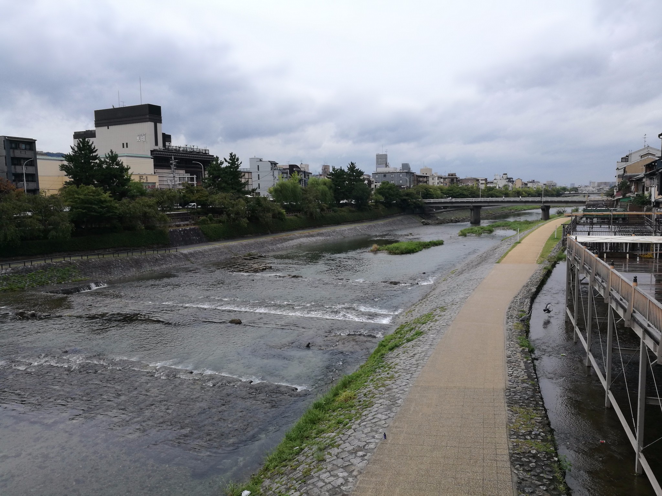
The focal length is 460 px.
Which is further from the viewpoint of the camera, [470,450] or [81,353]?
[81,353]

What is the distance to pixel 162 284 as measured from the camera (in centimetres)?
3447

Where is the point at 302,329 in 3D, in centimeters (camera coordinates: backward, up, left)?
(-2202, -386, 134)

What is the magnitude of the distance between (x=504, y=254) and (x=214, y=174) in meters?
43.5

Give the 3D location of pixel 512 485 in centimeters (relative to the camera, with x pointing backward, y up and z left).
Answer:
(-855, -437, -335)

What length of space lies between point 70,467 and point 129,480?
6.01ft

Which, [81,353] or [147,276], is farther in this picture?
[147,276]

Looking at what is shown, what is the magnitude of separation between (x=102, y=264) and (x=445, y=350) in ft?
104

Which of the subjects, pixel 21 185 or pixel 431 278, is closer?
pixel 431 278

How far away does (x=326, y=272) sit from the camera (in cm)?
3869

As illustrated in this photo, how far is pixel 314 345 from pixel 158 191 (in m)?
44.5

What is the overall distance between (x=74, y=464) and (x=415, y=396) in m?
8.73

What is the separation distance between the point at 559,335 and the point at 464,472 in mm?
11862

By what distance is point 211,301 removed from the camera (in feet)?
94.7

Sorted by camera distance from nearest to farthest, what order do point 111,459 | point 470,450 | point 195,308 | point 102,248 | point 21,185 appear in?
point 470,450 < point 111,459 < point 195,308 < point 102,248 < point 21,185

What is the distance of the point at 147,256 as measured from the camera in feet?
138

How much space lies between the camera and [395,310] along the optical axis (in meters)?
25.4

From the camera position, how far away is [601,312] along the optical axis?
2119cm

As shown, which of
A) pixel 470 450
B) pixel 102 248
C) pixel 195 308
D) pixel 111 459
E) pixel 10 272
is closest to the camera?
pixel 470 450

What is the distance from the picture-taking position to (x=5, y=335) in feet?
71.5

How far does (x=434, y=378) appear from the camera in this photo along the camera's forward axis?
13.4 meters

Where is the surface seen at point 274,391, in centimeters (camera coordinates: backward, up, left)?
(-1512, -468, 184)

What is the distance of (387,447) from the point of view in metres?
9.86
